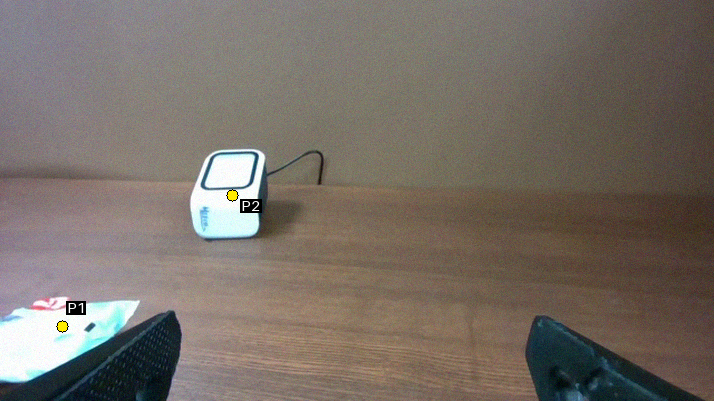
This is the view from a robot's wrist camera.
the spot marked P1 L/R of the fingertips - left
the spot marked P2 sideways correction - 160 mm to the left
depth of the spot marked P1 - 294 mm
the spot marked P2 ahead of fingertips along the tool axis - 358 mm
